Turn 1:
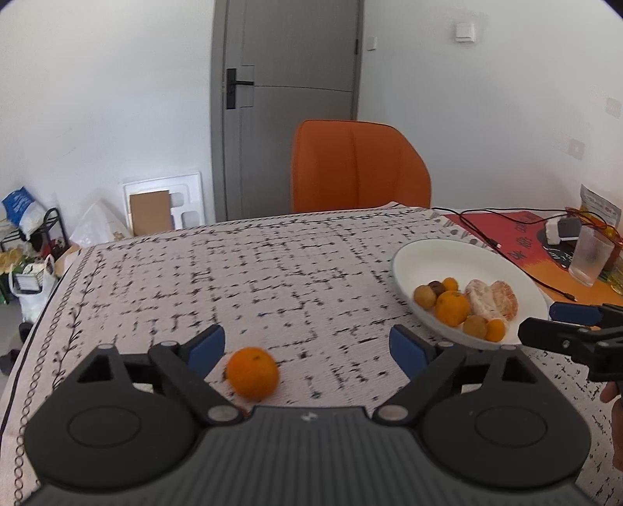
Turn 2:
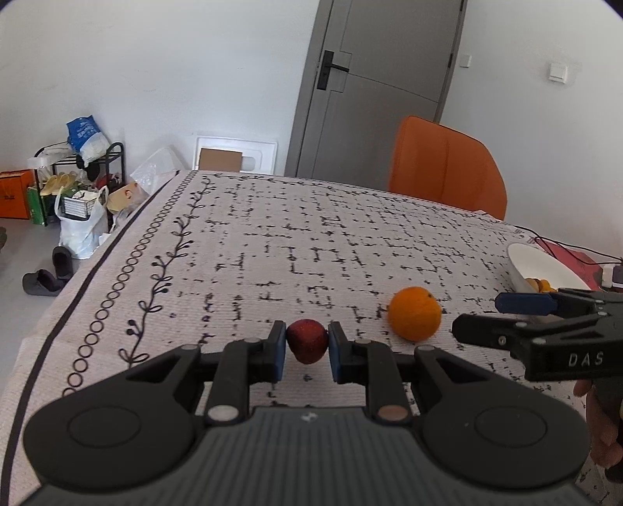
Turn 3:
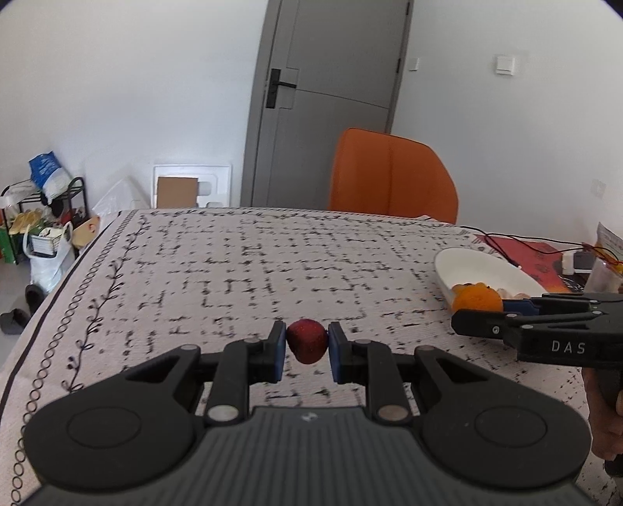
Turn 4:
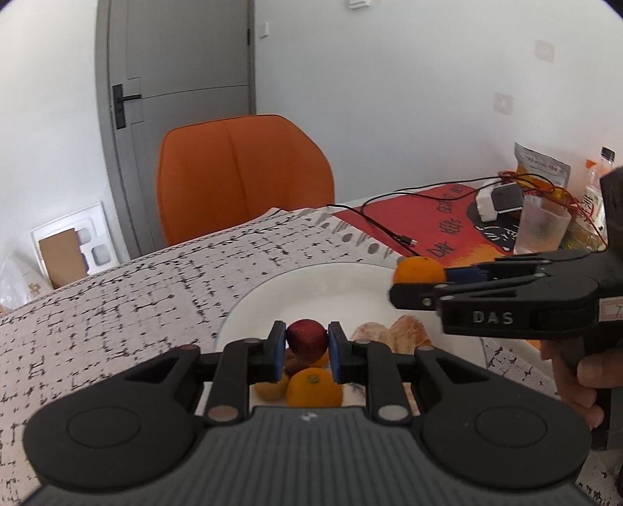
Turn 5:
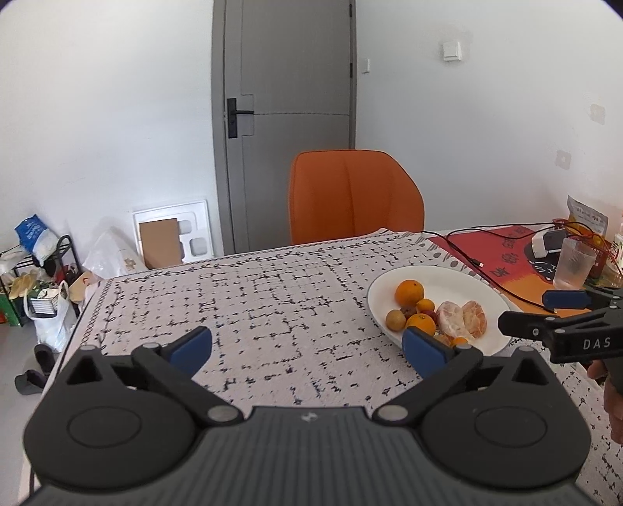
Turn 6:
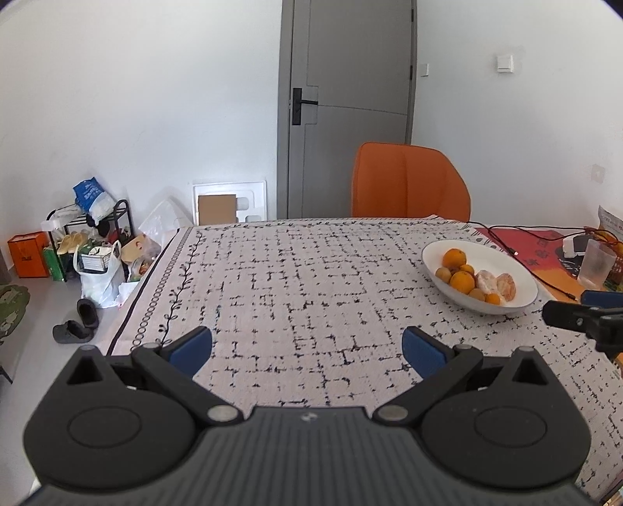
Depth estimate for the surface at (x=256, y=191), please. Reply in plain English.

Maybe 68.3 inches.

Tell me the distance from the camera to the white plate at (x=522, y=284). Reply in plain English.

14.7 inches, roughly.

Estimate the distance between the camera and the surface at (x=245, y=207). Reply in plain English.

Approximately 69.3 inches.

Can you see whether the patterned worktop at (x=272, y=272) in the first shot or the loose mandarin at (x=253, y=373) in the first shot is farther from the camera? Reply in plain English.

It would be the patterned worktop.

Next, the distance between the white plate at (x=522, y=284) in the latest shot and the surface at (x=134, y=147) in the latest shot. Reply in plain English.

I get 76.6 inches.

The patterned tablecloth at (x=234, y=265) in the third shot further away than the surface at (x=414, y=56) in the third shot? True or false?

false

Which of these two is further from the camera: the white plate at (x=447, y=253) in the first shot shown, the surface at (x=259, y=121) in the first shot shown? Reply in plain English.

The surface at (x=259, y=121) in the first shot shown is further away.

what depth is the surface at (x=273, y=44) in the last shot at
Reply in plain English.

Somewhere near 52.8 inches.

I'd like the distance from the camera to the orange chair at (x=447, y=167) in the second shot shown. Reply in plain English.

30.6 inches.

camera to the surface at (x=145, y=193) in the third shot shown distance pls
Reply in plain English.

57.6 inches.

